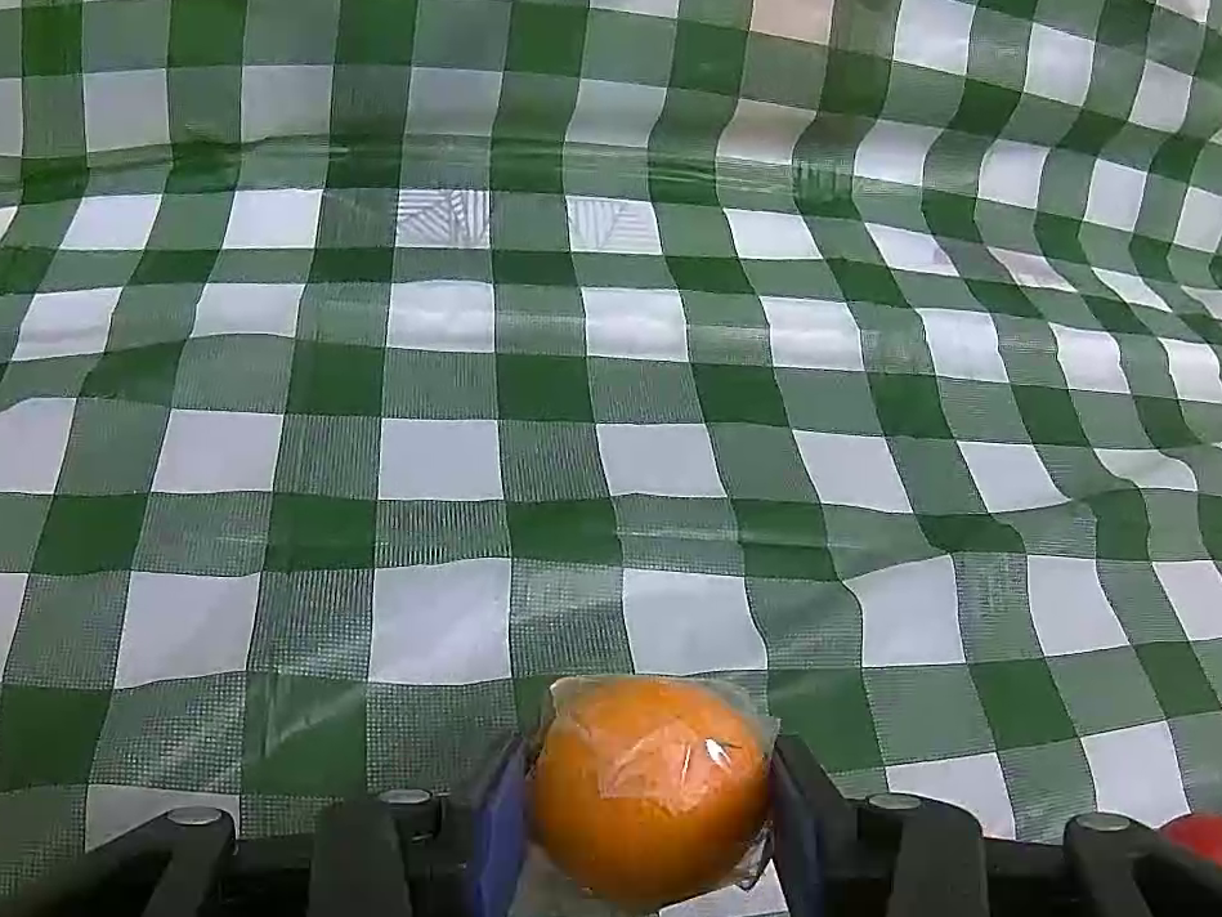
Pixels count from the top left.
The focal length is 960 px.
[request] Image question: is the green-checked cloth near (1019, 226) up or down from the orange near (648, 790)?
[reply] up
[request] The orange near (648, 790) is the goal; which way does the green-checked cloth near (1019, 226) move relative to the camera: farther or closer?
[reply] closer
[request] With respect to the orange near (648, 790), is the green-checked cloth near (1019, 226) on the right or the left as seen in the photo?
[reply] right
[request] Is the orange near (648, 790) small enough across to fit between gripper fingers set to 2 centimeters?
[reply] no
